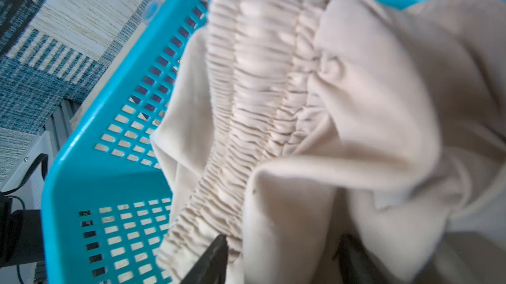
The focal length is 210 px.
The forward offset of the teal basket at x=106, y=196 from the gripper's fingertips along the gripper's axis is 87 millimetres.
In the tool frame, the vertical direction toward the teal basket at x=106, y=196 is down.
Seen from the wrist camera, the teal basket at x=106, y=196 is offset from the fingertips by 169 millimetres left.
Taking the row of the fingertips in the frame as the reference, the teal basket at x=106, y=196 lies above it.
